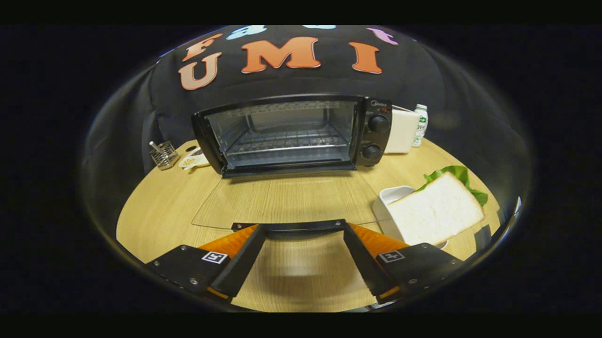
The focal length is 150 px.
Operator: The white dish located at 389,196 and the white plate located at 193,159: which one is nearer to the camera?
(a) the white dish (b) the white plate
Robot: a
Operator: Could you check if the white box located at 402,131 is closer to the camera than 10 inches?
(a) No (b) Yes
Robot: a
Operator: Not the pixel distance, the real one: how far is the white plate located at 193,159 from the white box located at 402,131?
(a) 12 inches (b) 6 inches (c) 26 inches (d) 53 inches
Robot: c
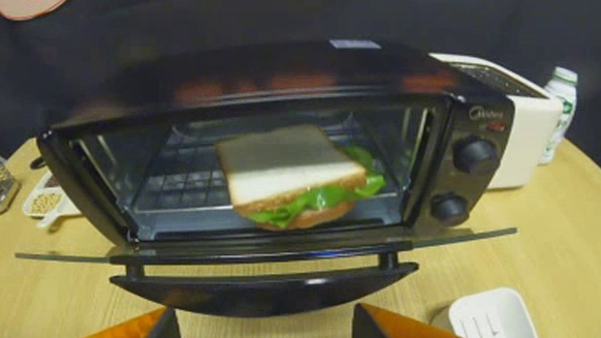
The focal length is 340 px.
Operator: The white appliance located at 524,113 and the white scoop located at 57,222: which one is nearer to the camera?
(a) the white scoop (b) the white appliance
Robot: b
Operator: Could you check if the black toaster oven located at 472,123 is closer to the camera than 14 inches?
(a) Yes (b) No
Robot: a
Operator: Not the pixel distance, the real one: how far is the white appliance located at 524,113 from the black toaster oven located at 472,123?
(a) 11 inches (b) 6 inches
Robot: b
